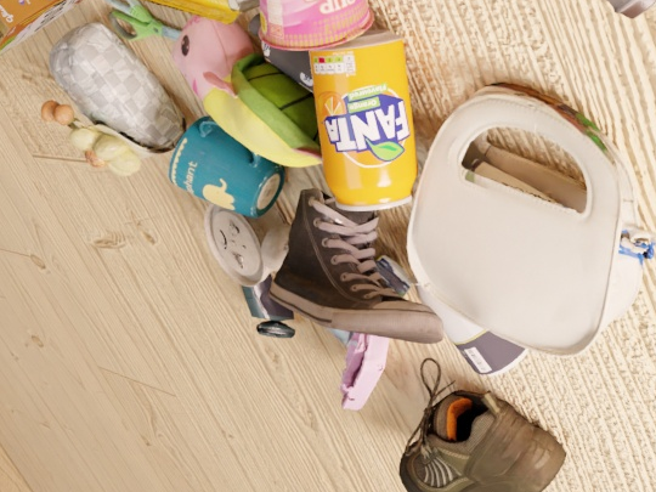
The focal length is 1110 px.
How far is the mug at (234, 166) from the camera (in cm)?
117.7
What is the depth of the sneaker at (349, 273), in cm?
103.9
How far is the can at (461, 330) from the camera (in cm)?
104.2
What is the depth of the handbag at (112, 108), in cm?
125.7
